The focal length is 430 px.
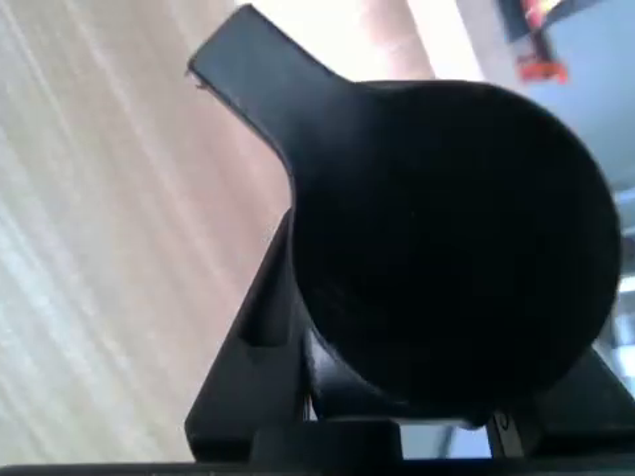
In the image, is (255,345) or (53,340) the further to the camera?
(53,340)

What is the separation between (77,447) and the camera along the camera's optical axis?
287 mm

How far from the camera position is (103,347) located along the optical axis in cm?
31.4

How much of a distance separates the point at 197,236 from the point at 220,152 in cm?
9.7

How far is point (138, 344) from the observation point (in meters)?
0.334

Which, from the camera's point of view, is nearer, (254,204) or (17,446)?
(17,446)

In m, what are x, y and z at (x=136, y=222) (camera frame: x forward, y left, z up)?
(0.357, 0.145, 0.013)

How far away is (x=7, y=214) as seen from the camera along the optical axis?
28.8 cm

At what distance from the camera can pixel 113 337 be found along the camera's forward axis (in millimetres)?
321

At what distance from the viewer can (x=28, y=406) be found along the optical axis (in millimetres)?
272

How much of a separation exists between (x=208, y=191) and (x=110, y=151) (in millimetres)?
94

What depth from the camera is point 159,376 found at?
0.340 meters

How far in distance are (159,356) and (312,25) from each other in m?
0.382

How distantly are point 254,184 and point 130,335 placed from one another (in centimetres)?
20.7

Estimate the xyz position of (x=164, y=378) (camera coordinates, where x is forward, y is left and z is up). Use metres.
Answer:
(0.343, 0.118, -0.109)

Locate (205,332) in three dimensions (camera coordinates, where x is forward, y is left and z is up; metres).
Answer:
(0.382, 0.097, -0.082)

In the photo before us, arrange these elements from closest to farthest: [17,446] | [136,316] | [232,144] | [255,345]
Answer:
[255,345]
[17,446]
[136,316]
[232,144]

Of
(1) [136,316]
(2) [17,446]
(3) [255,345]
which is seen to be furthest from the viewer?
(1) [136,316]

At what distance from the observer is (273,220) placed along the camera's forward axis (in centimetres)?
48.2

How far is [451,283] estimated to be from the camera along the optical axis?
0.200ft

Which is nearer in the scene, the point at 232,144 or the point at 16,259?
the point at 16,259

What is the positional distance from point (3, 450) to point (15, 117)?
0.695 feet

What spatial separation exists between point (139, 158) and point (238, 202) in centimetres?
10.8
